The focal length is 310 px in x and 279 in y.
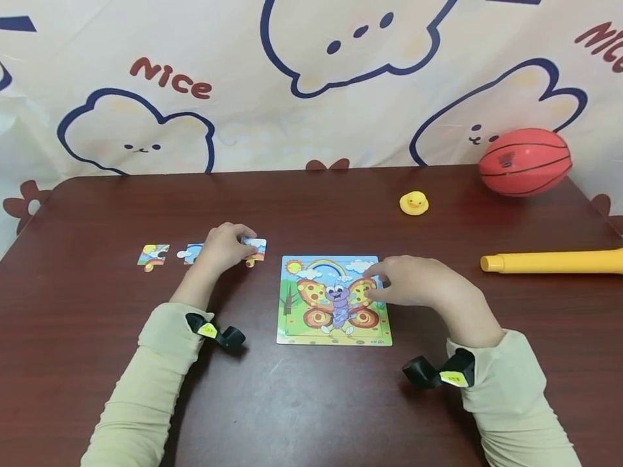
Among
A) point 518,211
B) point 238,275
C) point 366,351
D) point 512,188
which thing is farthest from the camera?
point 518,211

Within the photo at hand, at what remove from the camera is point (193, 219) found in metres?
0.535

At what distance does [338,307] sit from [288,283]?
3.16 inches

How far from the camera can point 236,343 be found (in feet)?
1.173

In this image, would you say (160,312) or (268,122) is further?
(268,122)

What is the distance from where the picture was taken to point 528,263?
45.6 centimetres

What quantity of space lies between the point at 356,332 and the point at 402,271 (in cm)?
12.4

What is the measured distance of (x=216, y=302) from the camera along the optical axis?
17.24 inches

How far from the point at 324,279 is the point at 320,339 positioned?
0.097 m

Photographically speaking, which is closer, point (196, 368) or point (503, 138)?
point (196, 368)

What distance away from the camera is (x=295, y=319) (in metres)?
0.416

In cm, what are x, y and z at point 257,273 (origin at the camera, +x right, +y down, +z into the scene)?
(-8.1, 6.7, 46.4)

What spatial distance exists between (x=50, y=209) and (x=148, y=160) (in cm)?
20.0

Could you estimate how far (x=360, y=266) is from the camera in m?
0.476

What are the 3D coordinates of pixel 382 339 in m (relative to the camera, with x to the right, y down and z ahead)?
(0.090, 0.151, 0.404)

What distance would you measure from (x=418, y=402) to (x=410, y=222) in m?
0.303

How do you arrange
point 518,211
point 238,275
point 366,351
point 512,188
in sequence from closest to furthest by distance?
1. point 366,351
2. point 238,275
3. point 512,188
4. point 518,211

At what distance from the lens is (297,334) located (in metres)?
0.404

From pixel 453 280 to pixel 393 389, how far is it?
0.553 feet

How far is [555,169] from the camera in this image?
0.502 meters

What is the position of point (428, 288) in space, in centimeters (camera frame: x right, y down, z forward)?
(11.3, 6.0, 31.1)

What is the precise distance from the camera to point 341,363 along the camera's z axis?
1.264ft

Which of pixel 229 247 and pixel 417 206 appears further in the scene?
pixel 417 206
